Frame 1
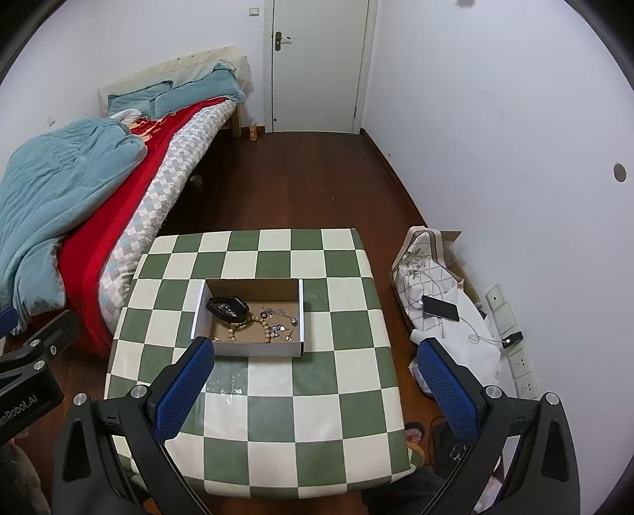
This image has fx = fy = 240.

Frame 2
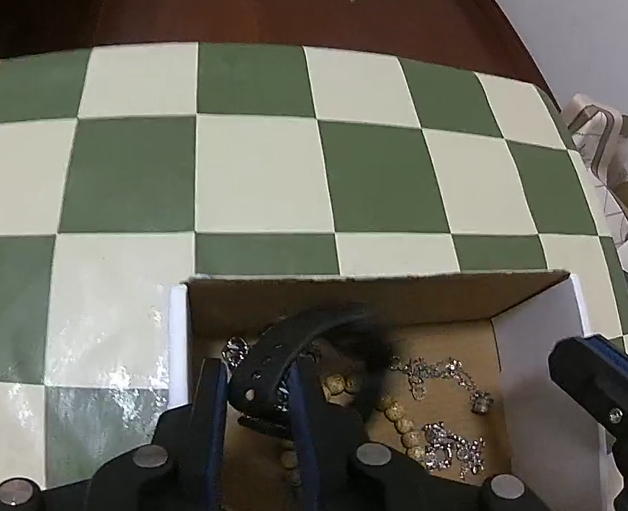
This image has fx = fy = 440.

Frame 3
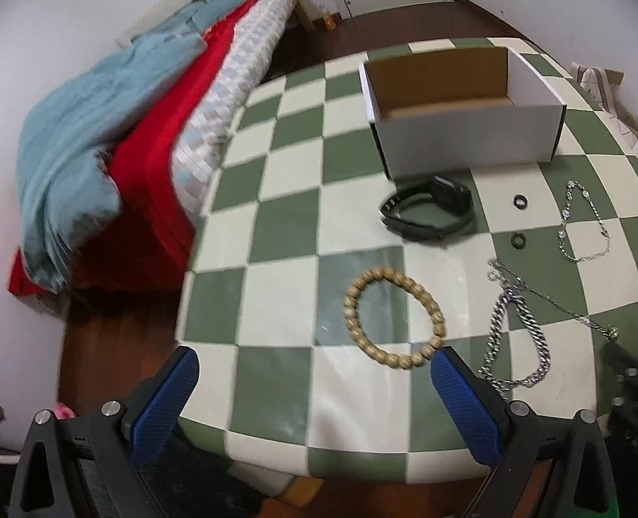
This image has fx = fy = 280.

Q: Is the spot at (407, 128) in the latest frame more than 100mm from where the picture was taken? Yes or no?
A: Yes.
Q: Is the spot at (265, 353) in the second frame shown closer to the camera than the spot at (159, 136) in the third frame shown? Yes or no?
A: Yes.
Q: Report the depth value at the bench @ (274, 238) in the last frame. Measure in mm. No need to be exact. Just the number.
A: 282
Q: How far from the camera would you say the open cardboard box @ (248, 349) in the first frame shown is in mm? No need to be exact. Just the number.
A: 372
